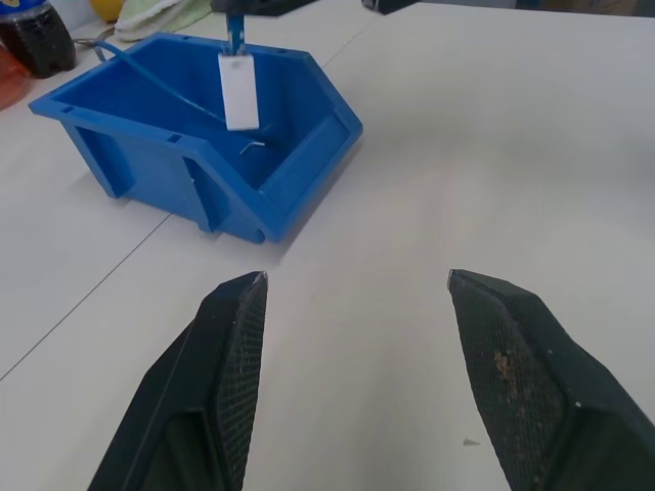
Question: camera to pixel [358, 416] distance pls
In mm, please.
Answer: approx. 182 millimetres

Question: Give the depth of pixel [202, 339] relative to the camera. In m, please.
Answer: approx. 0.068 metres

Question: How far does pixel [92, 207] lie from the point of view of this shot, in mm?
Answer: approx. 312 millimetres

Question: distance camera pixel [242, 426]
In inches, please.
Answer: approx. 2.8 inches

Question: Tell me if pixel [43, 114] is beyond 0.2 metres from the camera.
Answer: yes

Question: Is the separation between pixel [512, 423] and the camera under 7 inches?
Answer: yes

